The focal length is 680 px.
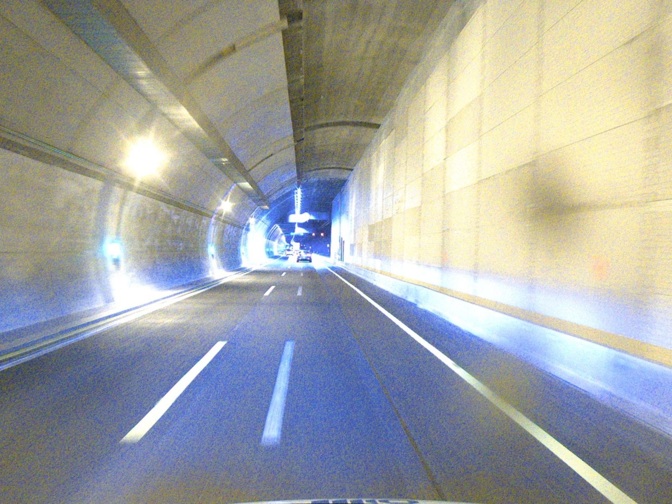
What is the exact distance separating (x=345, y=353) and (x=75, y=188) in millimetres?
8329

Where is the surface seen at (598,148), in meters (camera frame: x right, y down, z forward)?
(3.66, -1.38, 9.47)

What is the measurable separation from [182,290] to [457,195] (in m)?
11.1

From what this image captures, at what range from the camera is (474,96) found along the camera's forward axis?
16789 millimetres

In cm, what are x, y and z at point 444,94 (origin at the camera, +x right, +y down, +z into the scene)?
(330, -454, 2054)

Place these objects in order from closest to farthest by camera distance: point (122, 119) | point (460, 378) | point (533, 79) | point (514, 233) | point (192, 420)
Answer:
point (192, 420)
point (460, 378)
point (533, 79)
point (514, 233)
point (122, 119)

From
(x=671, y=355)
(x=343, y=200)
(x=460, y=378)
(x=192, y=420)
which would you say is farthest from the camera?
(x=343, y=200)

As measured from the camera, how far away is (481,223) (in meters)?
15.8

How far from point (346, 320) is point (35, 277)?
6.51 metres

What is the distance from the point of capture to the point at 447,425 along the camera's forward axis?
6.12 metres

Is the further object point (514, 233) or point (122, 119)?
point (122, 119)

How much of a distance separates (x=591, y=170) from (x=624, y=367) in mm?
3701

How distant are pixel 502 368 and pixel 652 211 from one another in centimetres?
267

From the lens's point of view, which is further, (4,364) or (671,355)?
(4,364)

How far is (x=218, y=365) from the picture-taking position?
912cm

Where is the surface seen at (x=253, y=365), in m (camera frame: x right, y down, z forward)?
(-1.10, 1.45, 9.10)

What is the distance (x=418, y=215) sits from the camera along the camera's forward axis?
2472cm

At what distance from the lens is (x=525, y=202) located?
41.1 feet

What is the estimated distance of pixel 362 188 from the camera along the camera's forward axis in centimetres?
5044

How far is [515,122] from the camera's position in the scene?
13341mm

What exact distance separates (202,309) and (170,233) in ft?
32.4

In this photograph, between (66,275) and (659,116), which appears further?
(66,275)

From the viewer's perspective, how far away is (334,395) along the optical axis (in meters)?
7.24
